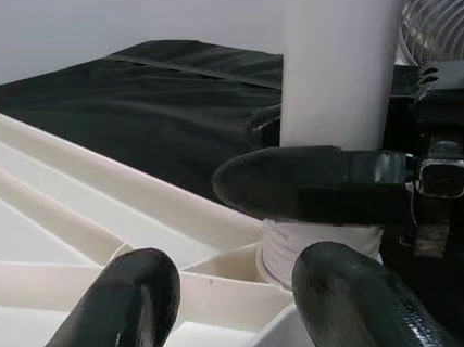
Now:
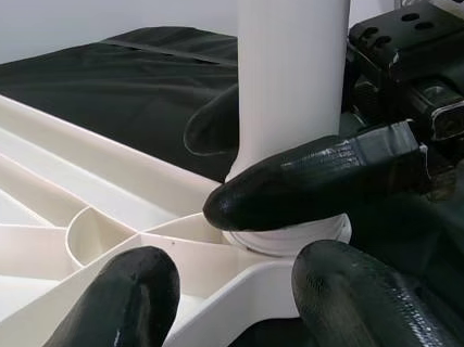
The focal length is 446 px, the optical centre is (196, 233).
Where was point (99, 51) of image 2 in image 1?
[106, 67]
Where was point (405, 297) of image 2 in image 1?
on the gripper
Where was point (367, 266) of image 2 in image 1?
on the gripper
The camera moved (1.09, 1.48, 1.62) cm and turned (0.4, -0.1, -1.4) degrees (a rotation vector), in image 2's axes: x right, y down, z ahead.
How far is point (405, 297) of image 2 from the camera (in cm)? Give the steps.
Match in image 1: it moves with the camera, so can't triangulate
Depth by eye ≈ 6.6 cm
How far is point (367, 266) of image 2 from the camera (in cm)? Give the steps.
Match in image 1: it moves with the camera, so can't triangulate
Depth by eye ≈ 7.6 cm
